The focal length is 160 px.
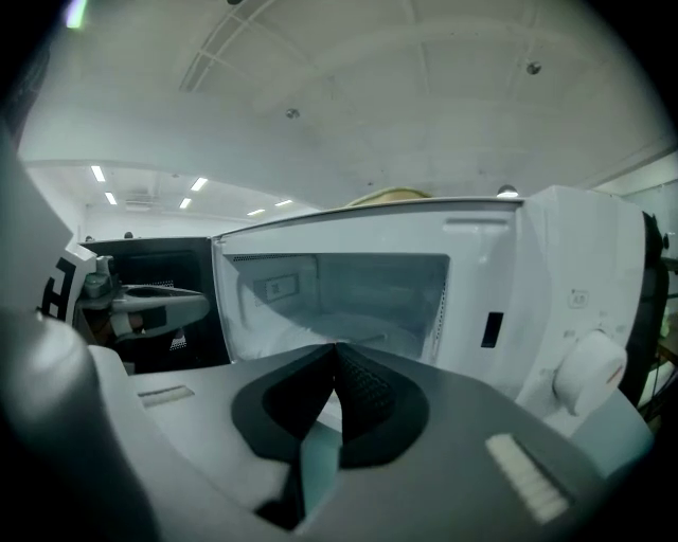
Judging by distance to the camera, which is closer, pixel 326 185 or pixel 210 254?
pixel 210 254

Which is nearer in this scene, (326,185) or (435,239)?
(435,239)

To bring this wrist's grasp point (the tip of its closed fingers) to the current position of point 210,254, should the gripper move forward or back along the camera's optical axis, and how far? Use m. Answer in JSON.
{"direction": "forward", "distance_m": 0.105}

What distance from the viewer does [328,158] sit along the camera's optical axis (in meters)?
3.411

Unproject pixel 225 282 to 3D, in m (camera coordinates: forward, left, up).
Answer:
(0.228, 0.177, -0.026)

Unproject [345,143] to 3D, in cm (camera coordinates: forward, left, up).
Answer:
(296.6, -22.6, 264.4)

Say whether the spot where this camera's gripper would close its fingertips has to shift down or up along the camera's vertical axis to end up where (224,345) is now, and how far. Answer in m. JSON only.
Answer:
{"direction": "down", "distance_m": 0.085}

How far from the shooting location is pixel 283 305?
35.2cm

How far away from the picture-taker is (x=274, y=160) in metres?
2.659

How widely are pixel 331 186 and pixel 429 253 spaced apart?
4.563 meters

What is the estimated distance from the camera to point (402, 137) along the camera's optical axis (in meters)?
2.681

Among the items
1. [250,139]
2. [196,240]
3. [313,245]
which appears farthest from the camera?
[250,139]

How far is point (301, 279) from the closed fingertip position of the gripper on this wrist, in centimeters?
31.1

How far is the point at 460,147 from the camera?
2.570m

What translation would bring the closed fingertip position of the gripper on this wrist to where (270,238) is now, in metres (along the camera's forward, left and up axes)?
(0.042, 0.056, 0.080)

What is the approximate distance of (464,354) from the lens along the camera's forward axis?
7.5 cm

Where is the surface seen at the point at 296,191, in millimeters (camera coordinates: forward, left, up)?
(3341, 875, 1675)

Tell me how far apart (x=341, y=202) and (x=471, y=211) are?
5006 millimetres

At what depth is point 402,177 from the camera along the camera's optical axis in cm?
409.0

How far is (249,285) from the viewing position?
271 millimetres

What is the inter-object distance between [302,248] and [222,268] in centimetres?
17.9

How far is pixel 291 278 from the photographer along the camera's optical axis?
378 mm

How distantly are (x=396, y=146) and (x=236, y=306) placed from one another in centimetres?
416.5

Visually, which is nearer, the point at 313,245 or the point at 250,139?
the point at 313,245

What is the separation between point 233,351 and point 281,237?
0.240m

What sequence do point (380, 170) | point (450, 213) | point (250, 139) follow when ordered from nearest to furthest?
point (450, 213), point (250, 139), point (380, 170)

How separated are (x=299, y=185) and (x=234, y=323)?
3.707 meters
